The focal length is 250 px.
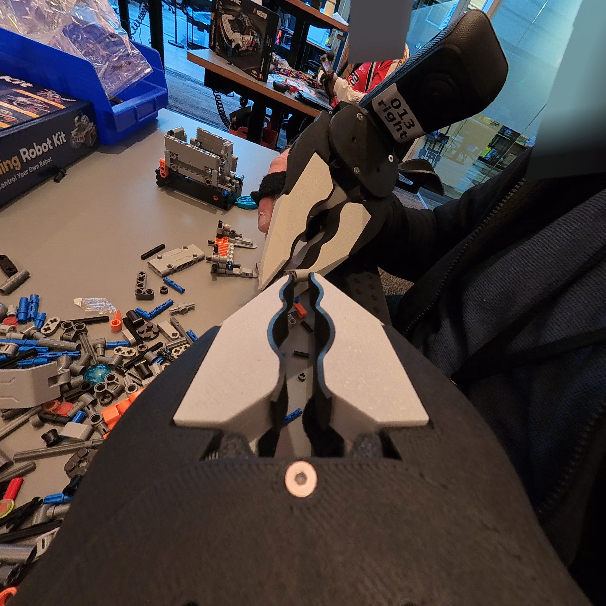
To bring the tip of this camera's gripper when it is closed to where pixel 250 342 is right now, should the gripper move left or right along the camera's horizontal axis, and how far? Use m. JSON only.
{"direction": "left", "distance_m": 0.018}

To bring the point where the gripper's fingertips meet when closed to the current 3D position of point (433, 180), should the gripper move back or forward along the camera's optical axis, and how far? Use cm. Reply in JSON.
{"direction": "forward", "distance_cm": 39.7}

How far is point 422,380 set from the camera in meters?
0.074

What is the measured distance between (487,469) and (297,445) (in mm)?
174

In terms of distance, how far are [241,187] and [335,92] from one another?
5.311 ft

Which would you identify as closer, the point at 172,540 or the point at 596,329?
the point at 172,540

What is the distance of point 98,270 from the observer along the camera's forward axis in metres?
0.247

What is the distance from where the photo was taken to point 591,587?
0.152m

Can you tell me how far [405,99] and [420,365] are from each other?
0.179 meters

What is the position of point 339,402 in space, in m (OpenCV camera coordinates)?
(0.010, 0.027, 0.068)

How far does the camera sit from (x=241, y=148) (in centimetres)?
55.9

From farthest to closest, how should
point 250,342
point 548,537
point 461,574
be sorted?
point 548,537 > point 250,342 > point 461,574

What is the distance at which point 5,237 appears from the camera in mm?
238

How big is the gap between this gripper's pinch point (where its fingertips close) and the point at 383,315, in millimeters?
194

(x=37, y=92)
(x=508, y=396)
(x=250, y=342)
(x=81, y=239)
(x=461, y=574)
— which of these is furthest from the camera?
(x=37, y=92)

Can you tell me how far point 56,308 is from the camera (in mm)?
211

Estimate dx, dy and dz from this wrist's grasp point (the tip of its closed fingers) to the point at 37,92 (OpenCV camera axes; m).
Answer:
(-0.327, -0.244, 0.161)

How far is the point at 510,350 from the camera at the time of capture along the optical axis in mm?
223

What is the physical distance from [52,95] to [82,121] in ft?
0.120

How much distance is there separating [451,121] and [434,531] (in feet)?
0.662

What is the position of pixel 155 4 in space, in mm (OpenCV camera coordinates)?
(-595, -1204, 1027)

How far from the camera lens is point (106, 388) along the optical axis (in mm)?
179

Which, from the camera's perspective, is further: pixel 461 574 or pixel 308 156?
pixel 308 156

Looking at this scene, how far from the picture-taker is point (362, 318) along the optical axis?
0.323 ft

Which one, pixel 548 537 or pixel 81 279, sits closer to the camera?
pixel 548 537

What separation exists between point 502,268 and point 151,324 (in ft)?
1.095

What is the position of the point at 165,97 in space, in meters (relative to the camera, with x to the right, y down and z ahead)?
(-0.265, -0.397, 0.490)
